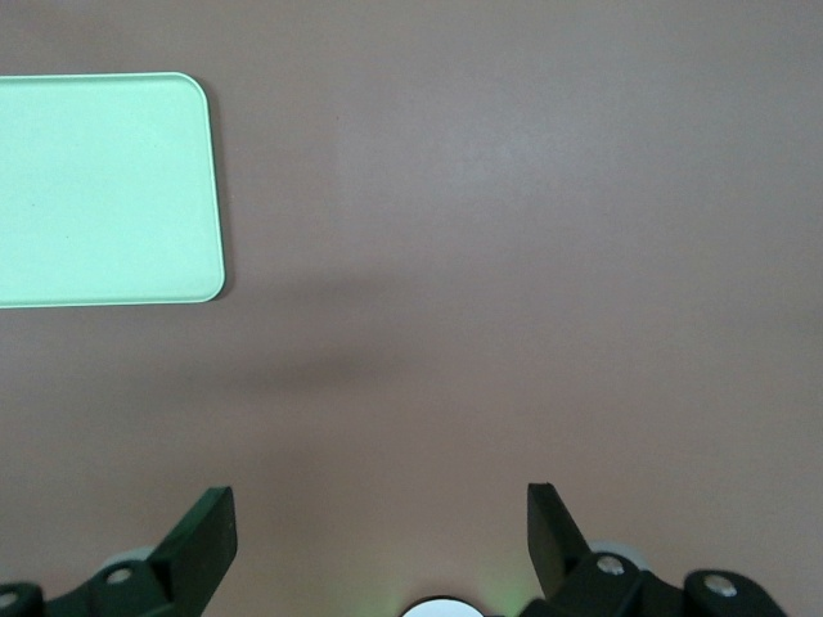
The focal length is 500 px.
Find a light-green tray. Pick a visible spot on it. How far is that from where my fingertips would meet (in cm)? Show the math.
Where the fingertips would meet: at (381, 491), depth ≈ 16.4 cm
Light-green tray: at (109, 221), depth ≈ 59.8 cm
Forward = object depth - fingertip depth = 59.8 - 16.4 = 43.4 cm
Right of the fingertips ≈ -35.8 cm
Down from the fingertips ≈ -16.7 cm
Distance = sqrt(forward^2 + right^2 + down^2) = sqrt(43.4^2 + (-35.8)^2 + (-16.7)^2) = 58.7 cm
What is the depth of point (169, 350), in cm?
63.6
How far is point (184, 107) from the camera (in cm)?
57.3
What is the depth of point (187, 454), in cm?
66.5
